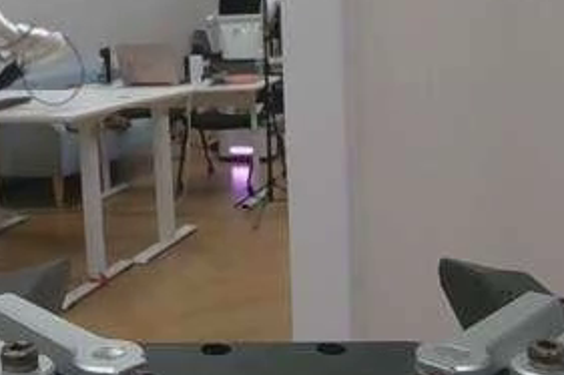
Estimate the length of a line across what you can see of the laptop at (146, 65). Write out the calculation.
Physical size ≈ 33.9 cm
Opposite edges: (119, 65), (179, 65)
Size in the image = 179 − 119 = 60 px
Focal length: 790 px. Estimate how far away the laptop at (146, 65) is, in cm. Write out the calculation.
Depth = focal length × physical size ÷ size in the image = 790 × 33.9 ÷ 60 = 446.4 cm
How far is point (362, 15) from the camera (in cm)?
66.7
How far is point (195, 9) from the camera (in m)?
6.93
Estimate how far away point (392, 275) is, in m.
0.68
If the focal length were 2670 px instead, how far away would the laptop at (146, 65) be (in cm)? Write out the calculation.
Depth = focal length × physical size ÷ size in the image = 2670 × 33.9 ÷ 60 = 1508.5 cm
